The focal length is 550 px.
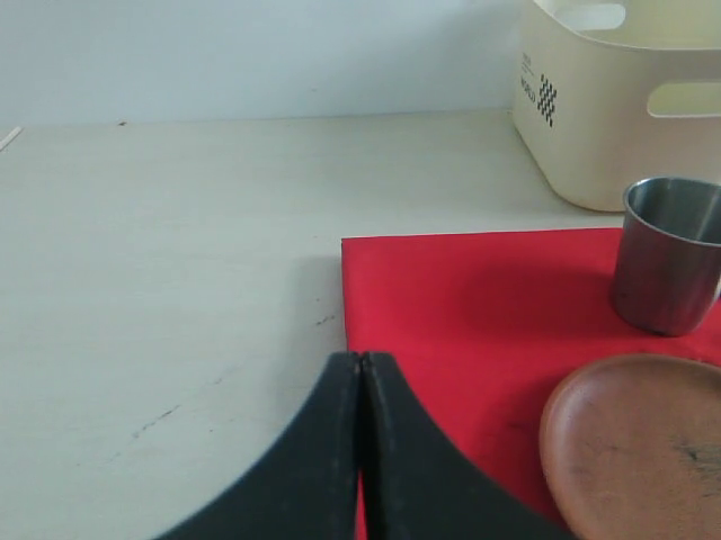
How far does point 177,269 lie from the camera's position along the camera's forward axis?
433mm

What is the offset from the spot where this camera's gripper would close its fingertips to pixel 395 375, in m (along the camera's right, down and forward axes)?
(0.005, -0.007, -0.015)

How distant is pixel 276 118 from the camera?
2.174 feet

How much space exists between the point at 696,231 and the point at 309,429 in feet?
1.144

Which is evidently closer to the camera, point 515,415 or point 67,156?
point 515,415

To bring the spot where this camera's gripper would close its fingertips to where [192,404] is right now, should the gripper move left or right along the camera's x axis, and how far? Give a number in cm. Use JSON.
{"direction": "left", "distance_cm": 9.9}

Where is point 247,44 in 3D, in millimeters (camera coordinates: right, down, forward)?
(-121, -219, 609)

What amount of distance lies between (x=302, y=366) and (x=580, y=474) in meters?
0.167

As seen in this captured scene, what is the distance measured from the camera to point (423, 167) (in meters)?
0.560

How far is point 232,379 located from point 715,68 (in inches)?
15.09

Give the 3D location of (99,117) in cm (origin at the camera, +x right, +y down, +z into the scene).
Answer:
(-30.2, -14.9, 65.3)

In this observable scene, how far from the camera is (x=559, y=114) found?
478 millimetres

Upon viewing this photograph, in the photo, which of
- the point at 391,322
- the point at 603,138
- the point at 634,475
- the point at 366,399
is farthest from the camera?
the point at 603,138

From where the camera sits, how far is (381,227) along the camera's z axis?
473mm

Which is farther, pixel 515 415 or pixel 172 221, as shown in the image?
pixel 172 221

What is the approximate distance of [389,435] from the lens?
8.3cm

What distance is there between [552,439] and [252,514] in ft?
0.811

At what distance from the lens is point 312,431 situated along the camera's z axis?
0.083 metres

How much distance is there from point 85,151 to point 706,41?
0.652 m

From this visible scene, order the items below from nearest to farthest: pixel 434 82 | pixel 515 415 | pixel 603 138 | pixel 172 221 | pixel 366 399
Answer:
pixel 366 399, pixel 515 415, pixel 603 138, pixel 172 221, pixel 434 82

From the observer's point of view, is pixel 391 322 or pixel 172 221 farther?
pixel 172 221

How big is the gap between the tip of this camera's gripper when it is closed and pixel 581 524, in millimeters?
179

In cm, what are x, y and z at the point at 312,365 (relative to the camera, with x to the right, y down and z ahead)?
(-2.9, 7.6, 34.9)

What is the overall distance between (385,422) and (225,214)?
0.432 metres

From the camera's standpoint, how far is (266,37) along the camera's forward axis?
0.606 meters

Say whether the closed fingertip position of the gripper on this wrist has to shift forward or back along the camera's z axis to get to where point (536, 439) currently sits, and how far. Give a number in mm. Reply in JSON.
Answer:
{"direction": "forward", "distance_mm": 172}

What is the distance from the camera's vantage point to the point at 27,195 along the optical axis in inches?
20.89
